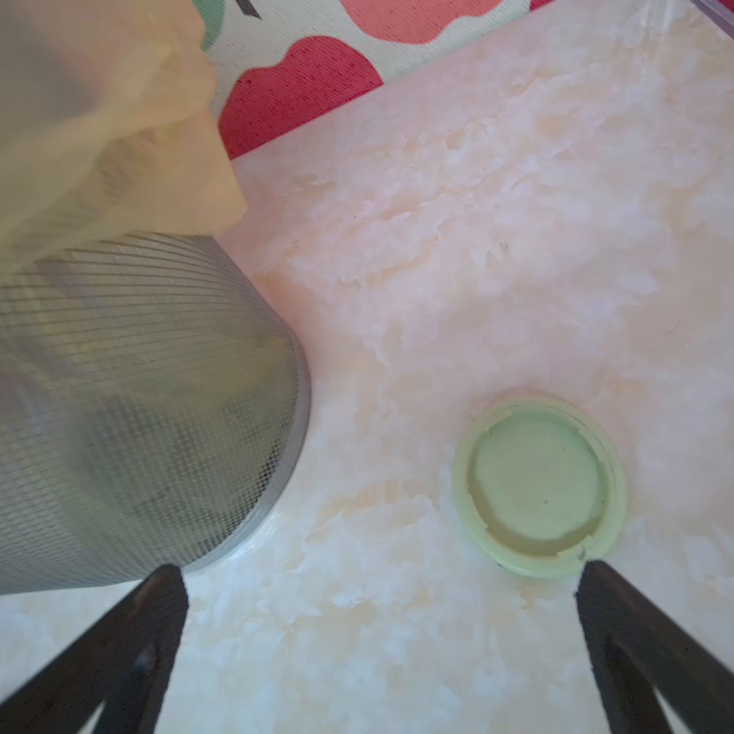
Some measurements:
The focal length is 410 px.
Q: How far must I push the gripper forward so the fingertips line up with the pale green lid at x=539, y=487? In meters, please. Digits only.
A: 0.095
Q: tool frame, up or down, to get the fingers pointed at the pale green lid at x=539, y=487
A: down
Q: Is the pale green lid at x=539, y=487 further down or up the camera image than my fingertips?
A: up
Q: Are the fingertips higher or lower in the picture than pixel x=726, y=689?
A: higher
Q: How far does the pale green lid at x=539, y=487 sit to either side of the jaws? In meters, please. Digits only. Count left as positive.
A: -0.081
